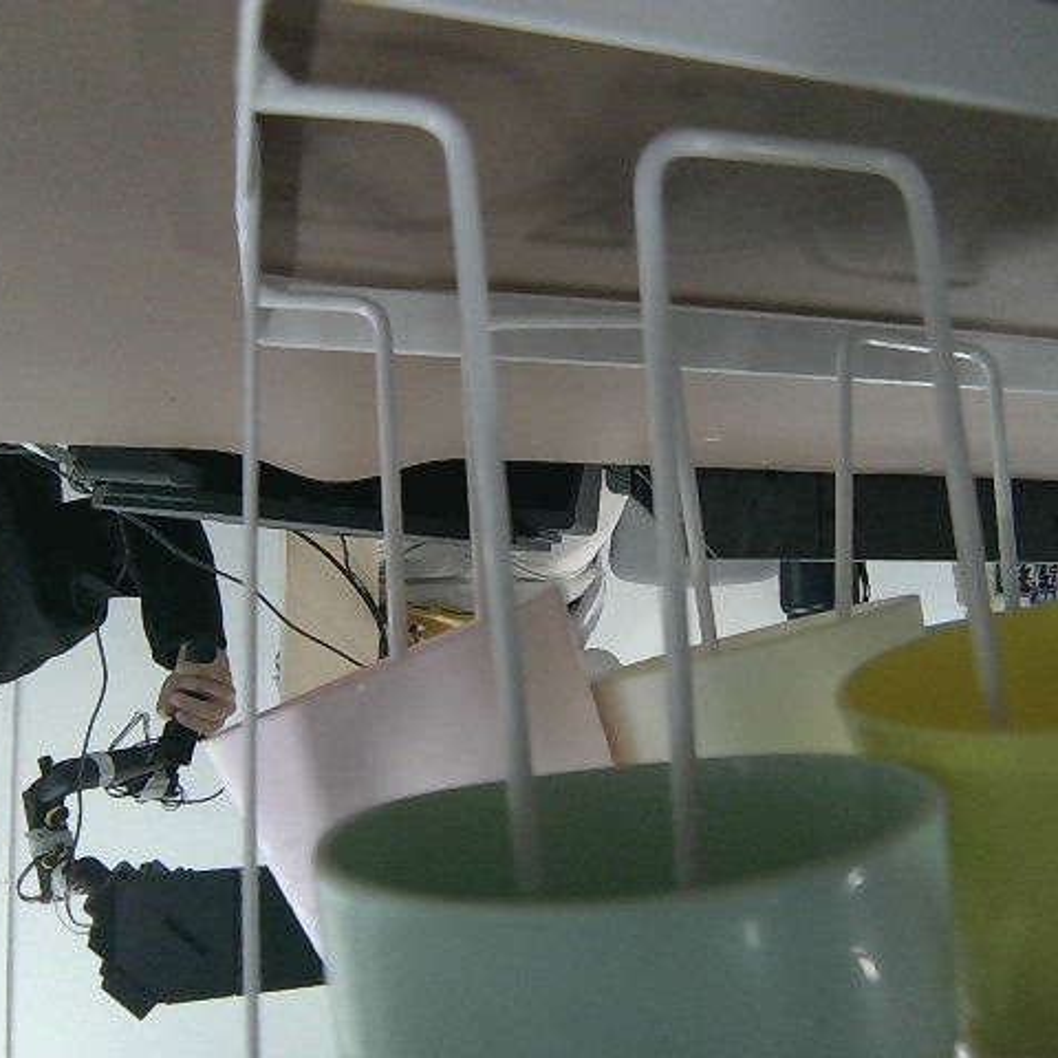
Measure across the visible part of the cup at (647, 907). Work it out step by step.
Physical size ≈ 7.1 cm
Edge pixels: (320, 907), (948, 907)
Apparent size = 948 - 320 = 628 px
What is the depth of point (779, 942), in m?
0.10
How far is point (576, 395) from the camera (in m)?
0.35
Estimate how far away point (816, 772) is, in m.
0.15
